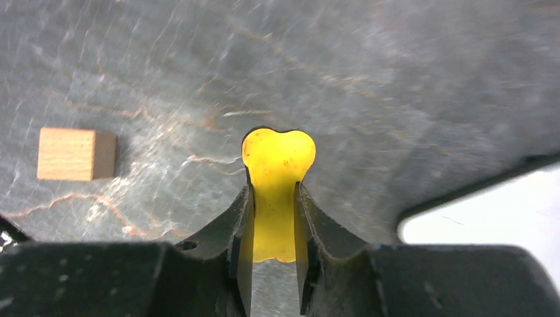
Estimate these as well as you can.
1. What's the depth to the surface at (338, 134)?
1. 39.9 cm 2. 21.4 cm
2.
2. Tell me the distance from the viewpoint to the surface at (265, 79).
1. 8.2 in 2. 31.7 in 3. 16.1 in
1.
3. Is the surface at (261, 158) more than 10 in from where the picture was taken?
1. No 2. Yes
1.
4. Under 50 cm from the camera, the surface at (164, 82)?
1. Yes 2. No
1.
